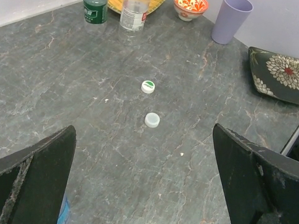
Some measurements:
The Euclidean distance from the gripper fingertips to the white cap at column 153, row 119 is 380 millimeters.
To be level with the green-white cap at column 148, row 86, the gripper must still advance 318 millimeters.
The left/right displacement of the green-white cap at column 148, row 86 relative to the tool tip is 5 millimeters to the right.
